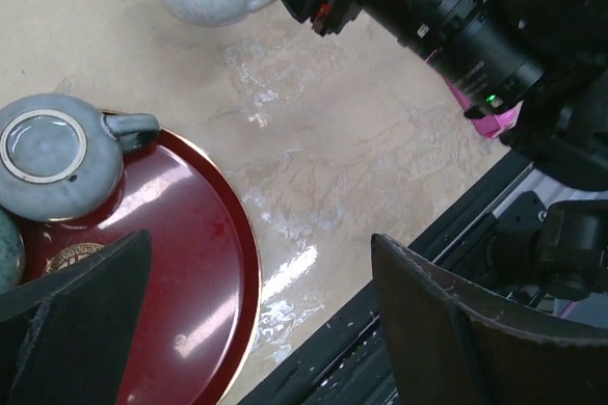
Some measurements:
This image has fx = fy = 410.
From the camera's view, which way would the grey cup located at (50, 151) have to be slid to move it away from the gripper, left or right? left
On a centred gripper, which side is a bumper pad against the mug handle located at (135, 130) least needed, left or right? right
